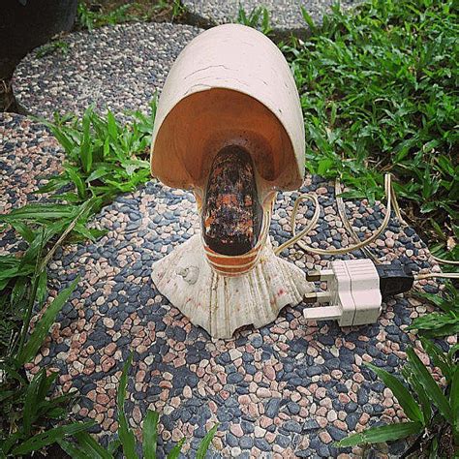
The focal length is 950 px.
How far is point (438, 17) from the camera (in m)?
1.123
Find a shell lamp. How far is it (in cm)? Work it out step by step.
Position in the image: (229, 178)
Edge pixels: (229, 24), (229, 335)
Apparent size = 335 − 24 = 311 px
Actual size ≈ 22.3 cm
Depth = focal length × actual size / apparent size = 950 × 22.3 / 311 = 68.1 cm
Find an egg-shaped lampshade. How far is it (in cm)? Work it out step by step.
Position in the image: (229, 111)
Edge pixels: (196, 187), (261, 34)
Apparent size = √((261 − 196)² + (187 − 34)²) = 166 px
Actual size ≈ 11.7 cm
Depth = focal length × actual size / apparent size = 950 × 11.7 / 166 = 67.0 cm
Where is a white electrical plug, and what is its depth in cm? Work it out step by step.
Position in the image: (347, 293)
Edge pixels: (303, 312), (379, 280)
Apparent size = √((379 − 303)² + (312 − 280)²) = 82 px
Actual size ≈ 6.3 cm
Depth = focal length × actual size / apparent size = 950 × 6.3 / 82 = 73.0 cm
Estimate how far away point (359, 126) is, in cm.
96.8
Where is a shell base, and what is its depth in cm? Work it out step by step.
Position in the image: (225, 290)
Edge pixels: (153, 281), (312, 290)
Apparent size = √((312 − 153)² + (290 − 281)²) = 159 px
Actual size ≈ 12.4 cm
Depth = focal length × actual size / apparent size = 950 × 12.4 / 159 = 74.1 cm
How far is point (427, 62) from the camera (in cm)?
103.4
